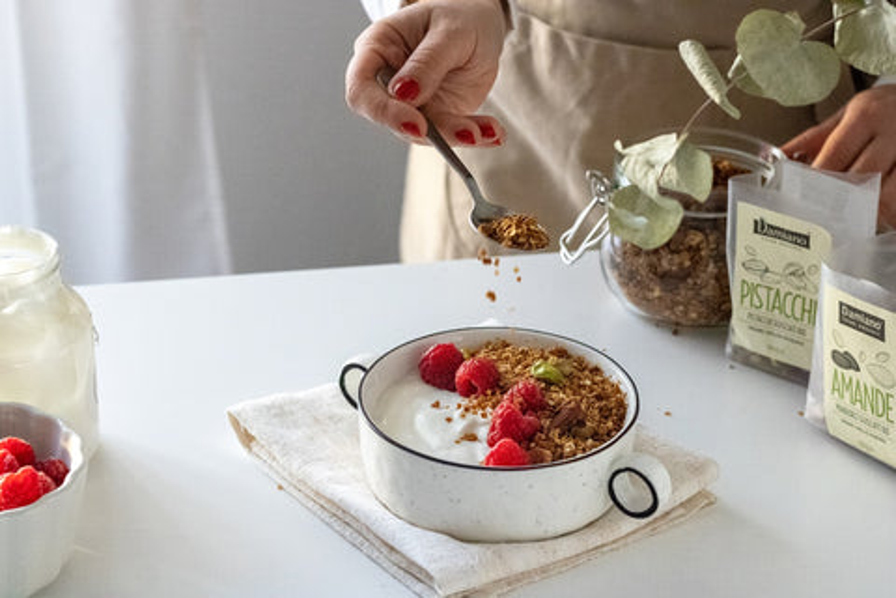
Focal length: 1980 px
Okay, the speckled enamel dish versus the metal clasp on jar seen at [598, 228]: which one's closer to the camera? speckled enamel dish
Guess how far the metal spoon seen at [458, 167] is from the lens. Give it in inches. 44.9
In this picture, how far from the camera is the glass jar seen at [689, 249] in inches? 47.0
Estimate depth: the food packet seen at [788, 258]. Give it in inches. 45.4
